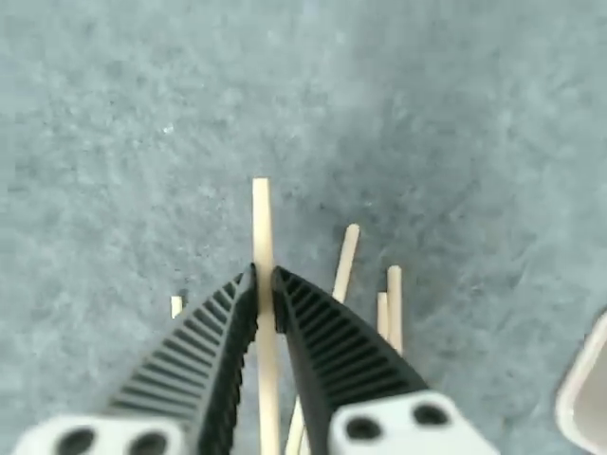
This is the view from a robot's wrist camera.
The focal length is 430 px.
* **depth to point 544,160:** 199 mm
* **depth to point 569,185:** 199 mm
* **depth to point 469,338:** 198 mm
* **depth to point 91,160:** 191 mm
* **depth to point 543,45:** 200 mm
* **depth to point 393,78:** 195 mm
